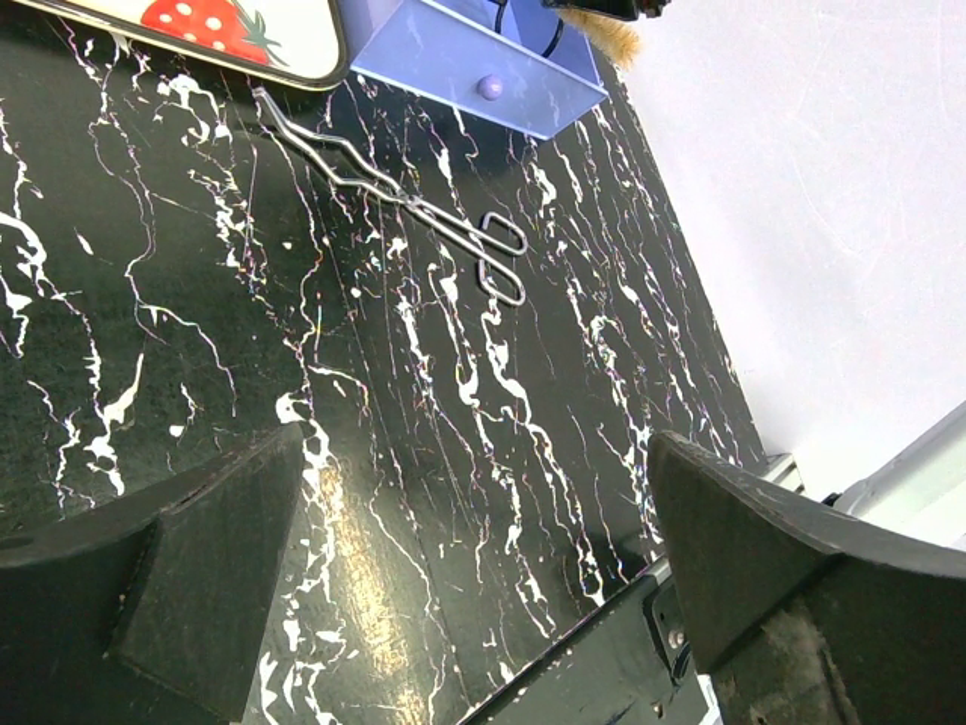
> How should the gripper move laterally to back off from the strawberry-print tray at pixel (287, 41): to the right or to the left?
right
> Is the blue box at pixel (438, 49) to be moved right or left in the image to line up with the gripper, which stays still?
right
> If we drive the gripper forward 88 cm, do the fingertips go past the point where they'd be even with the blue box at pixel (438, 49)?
yes
